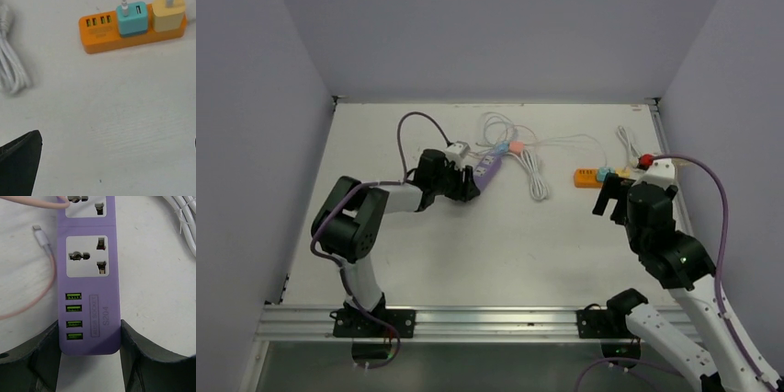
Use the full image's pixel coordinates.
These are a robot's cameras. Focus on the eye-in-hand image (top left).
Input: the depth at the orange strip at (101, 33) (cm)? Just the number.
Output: 39.4
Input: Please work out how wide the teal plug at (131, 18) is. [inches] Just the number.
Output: 1.5
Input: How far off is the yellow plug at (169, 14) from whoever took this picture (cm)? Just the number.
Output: 34.9
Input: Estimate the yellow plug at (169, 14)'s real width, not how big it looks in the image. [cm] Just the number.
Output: 4.2
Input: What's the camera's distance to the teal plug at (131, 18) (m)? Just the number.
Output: 0.350
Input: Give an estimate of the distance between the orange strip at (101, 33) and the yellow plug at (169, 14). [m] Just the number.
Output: 0.102
